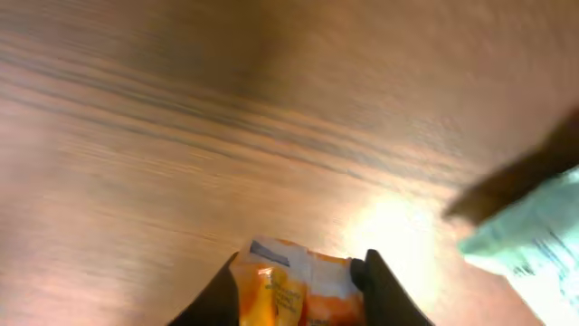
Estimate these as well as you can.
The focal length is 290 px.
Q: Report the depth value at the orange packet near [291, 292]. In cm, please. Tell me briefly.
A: Looks like 7.7 centimetres.
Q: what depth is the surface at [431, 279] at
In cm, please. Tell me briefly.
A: The depth is 20.4 centimetres.
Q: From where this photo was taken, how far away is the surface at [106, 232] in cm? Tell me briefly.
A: The depth is 20.9 centimetres.
